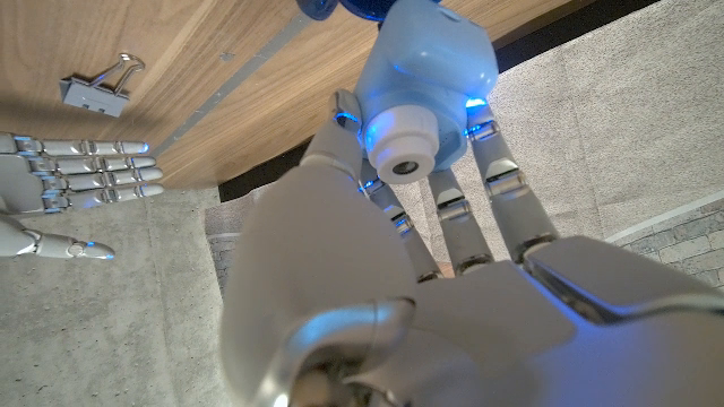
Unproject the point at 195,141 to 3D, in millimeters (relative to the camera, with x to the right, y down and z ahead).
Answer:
(-338, -137, 504)

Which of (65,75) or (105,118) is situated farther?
(105,118)

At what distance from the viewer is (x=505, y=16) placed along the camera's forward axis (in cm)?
33.4

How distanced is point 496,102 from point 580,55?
3.83 inches

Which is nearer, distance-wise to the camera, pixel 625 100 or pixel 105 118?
pixel 625 100

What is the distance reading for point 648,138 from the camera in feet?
0.947

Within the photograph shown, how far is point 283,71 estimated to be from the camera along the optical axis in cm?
35.0

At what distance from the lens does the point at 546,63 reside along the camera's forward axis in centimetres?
32.4

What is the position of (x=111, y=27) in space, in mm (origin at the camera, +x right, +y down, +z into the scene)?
(-238, -164, 237)

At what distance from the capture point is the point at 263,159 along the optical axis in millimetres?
688

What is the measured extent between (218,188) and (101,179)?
56.3 cm

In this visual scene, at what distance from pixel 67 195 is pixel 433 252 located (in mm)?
498

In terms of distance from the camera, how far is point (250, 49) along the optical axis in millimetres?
299

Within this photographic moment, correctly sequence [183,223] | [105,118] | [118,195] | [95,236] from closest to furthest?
[118,195] → [105,118] → [95,236] → [183,223]

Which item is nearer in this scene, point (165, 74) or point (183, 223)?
point (165, 74)

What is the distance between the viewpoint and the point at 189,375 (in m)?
0.756

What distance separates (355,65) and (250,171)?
0.505 meters

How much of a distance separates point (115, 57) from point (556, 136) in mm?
526

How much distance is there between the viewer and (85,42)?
247mm

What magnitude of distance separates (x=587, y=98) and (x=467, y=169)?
0.154 metres

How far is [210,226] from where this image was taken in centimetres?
71.9

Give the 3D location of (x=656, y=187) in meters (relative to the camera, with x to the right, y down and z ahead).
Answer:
(0.336, -0.031, 0.287)

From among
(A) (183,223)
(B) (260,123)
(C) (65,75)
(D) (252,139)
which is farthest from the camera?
(A) (183,223)
